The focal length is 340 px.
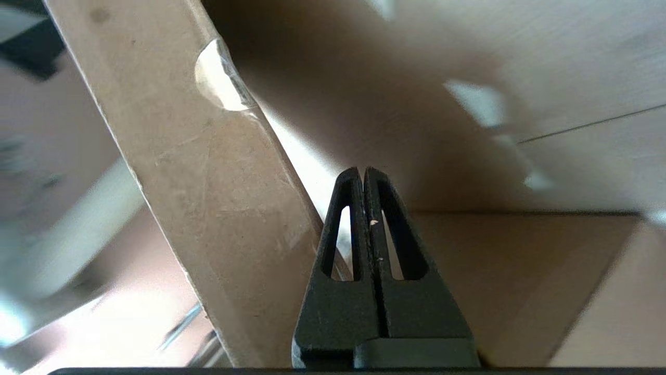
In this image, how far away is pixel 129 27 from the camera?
116 millimetres

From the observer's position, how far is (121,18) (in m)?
0.12

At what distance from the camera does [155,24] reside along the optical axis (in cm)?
11.7
